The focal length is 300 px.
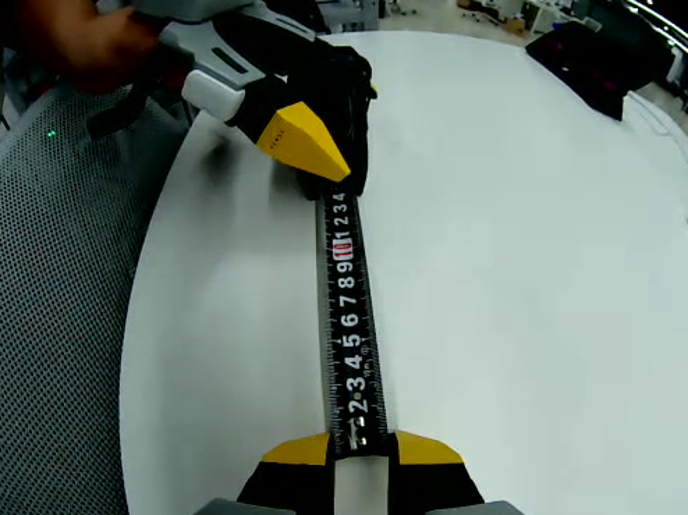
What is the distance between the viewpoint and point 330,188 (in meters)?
0.18

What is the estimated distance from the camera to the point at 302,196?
19.6cm

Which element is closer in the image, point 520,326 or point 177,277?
point 520,326

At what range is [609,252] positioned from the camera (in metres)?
0.15

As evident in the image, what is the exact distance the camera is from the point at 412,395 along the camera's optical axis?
12.4 cm

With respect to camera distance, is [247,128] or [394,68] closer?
[247,128]

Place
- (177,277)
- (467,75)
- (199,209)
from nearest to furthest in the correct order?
(177,277), (199,209), (467,75)

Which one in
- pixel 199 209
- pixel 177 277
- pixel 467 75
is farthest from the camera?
pixel 467 75

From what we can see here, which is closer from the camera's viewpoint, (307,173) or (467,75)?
(307,173)

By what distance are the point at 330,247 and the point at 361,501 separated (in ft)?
0.43

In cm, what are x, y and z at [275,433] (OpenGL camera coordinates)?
(-3.4, -8.3, -12.1)

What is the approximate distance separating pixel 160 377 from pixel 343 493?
11.9 centimetres

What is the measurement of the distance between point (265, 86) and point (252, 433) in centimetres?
17.9

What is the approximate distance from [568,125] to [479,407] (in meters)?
0.31

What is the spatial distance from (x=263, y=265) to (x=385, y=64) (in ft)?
1.01

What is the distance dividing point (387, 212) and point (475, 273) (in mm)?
66

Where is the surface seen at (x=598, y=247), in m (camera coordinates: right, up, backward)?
(0.179, 0.013, -0.152)

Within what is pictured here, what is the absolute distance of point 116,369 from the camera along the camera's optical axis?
153 mm

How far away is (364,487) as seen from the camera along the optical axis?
104 millimetres

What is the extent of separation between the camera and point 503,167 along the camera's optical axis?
0.20 m

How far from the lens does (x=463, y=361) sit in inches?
5.11

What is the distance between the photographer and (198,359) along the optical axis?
0.14 m

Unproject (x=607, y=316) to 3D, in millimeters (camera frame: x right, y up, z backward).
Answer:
(166, -33, -128)
